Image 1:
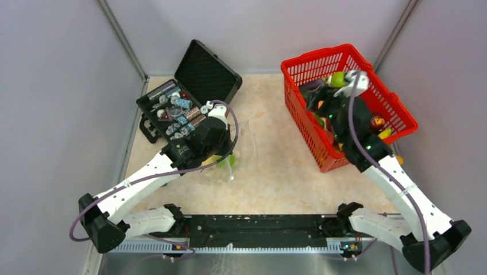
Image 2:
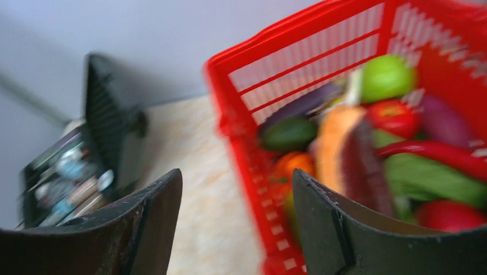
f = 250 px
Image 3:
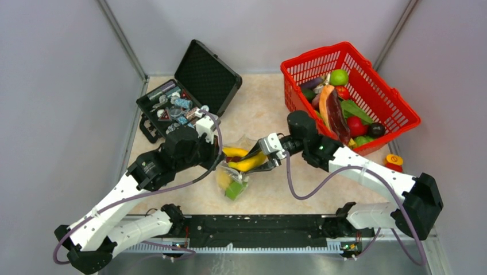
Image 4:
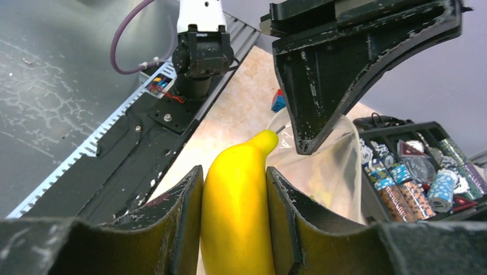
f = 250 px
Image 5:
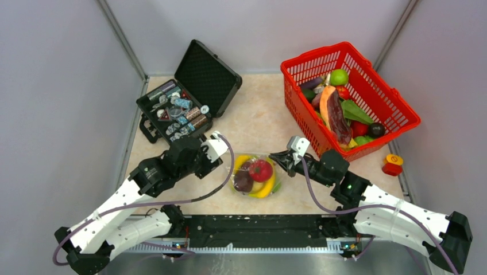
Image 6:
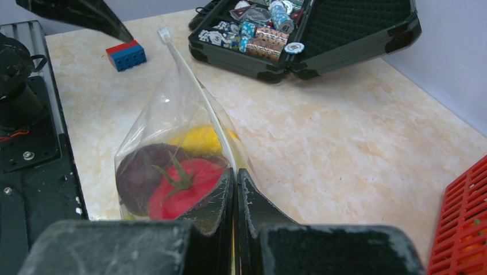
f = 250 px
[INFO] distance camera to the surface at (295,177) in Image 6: 400 millimetres.
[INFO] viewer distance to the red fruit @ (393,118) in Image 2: 358 millimetres.
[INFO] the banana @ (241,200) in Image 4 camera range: 116 millimetres.
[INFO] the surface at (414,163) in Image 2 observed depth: 305 millimetres.
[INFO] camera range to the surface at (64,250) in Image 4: 32 millimetres.
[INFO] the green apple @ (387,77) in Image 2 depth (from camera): 373 millimetres.
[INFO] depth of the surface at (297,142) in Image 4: 191 millimetres.
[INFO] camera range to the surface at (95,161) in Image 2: 606 millimetres.
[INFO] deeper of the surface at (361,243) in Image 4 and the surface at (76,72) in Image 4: The surface at (76,72) in Image 4.
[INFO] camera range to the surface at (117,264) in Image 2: 68 millimetres.
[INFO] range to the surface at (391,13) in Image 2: 373 millimetres.
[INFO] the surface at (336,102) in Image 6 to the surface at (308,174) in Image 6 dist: 191 millimetres.
